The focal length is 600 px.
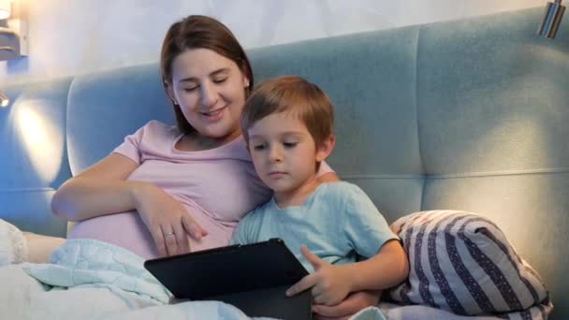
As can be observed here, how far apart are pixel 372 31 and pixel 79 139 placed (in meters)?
0.94

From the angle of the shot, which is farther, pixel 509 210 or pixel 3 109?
pixel 3 109

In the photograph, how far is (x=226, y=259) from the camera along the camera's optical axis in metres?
0.86

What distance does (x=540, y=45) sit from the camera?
109cm

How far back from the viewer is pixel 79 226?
4.09 ft

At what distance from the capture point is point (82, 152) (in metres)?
1.76

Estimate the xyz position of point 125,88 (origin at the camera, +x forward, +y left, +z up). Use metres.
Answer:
(1.67, 0.44, 0.20)

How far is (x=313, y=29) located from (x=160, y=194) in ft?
2.11

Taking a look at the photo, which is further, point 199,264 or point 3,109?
point 3,109

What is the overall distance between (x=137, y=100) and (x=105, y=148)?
177 mm

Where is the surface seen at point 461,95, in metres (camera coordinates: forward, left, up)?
(1.17, -0.34, 0.12)

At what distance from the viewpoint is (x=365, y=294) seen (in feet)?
3.26

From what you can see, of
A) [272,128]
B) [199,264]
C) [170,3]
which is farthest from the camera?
[170,3]

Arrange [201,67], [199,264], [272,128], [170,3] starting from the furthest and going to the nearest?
[170,3], [201,67], [272,128], [199,264]

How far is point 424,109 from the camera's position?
121cm

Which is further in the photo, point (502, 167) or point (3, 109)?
point (3, 109)

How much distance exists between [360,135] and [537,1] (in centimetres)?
46

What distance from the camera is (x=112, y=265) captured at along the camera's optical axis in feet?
3.51

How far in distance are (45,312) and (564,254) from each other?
846mm

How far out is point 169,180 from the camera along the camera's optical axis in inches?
50.1

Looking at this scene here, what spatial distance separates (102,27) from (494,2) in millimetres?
1298

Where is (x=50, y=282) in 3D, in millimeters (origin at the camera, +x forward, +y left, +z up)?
(1053, 411, -214)

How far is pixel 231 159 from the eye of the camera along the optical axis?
1294 millimetres
